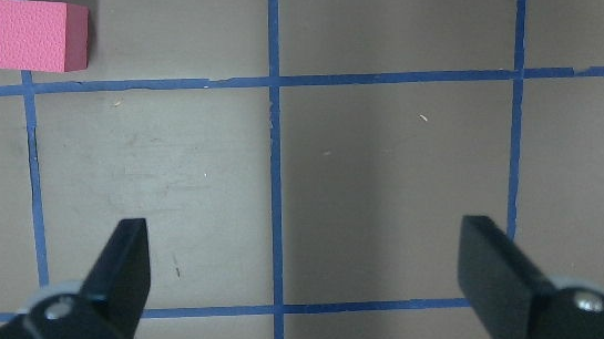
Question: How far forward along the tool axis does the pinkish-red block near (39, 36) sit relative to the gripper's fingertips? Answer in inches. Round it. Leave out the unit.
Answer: 11

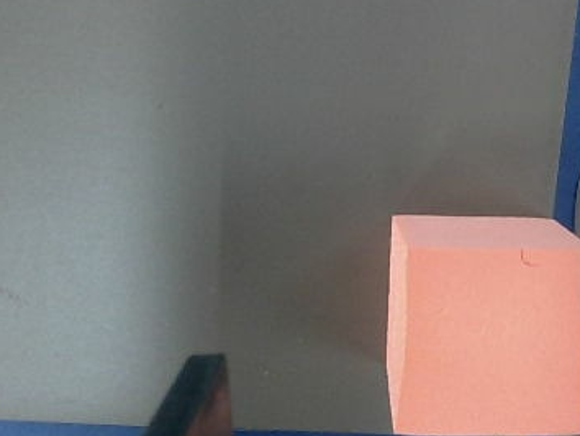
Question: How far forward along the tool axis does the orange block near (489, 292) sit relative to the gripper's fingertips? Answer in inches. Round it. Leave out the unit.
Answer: 3

